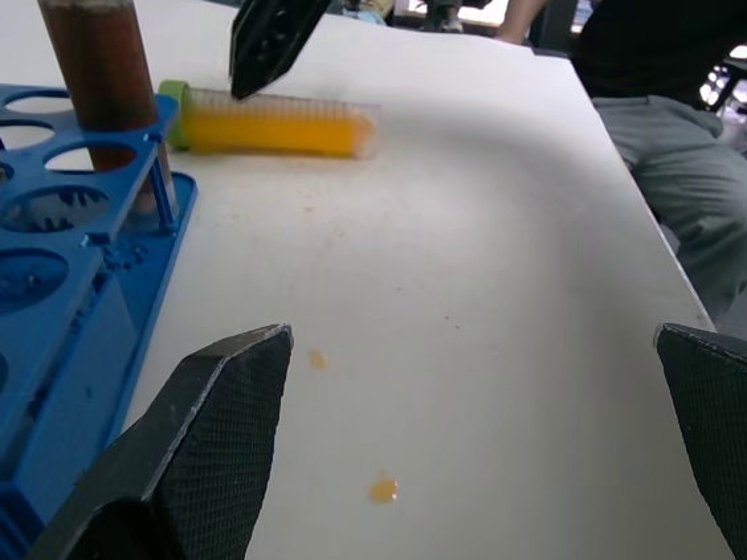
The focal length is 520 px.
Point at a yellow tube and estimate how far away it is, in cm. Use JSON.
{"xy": [216, 122], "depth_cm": 27.7}
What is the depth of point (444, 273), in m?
0.223
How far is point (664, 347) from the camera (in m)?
0.096
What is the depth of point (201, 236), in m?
0.224
